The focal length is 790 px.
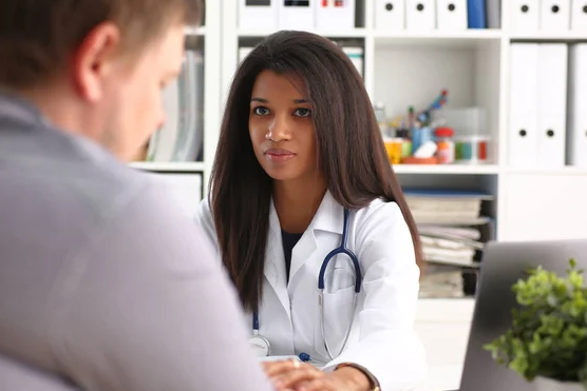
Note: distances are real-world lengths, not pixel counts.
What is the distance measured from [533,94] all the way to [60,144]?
96.1 inches

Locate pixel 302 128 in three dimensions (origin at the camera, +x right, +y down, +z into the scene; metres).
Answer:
(0.02, -0.14, 1.64)

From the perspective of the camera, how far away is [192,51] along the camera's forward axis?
2.73m

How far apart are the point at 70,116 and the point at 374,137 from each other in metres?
1.17

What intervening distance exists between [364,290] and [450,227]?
1349 mm

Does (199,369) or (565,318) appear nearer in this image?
(199,369)

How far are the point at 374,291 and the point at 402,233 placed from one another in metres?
0.16

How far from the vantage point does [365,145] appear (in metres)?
1.67

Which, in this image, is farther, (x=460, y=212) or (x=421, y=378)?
(x=460, y=212)

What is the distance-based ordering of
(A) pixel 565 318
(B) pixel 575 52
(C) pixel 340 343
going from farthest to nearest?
(B) pixel 575 52
(C) pixel 340 343
(A) pixel 565 318

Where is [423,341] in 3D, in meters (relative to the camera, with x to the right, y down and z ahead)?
(0.46, 0.52, 2.79)

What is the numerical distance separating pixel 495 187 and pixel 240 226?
1365mm

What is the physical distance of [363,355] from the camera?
52.1 inches

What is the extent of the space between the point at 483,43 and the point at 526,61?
0.24m

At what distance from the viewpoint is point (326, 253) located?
1657mm

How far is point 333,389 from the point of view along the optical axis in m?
1.15

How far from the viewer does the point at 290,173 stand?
5.42 ft

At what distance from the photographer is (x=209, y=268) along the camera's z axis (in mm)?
536

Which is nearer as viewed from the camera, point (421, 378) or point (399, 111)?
point (421, 378)

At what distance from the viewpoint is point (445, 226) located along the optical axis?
2.84 metres

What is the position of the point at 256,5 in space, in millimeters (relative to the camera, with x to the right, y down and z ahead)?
(-128, -651, 2720)

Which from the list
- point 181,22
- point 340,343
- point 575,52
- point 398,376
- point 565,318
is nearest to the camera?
point 181,22

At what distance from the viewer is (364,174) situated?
1.69 metres
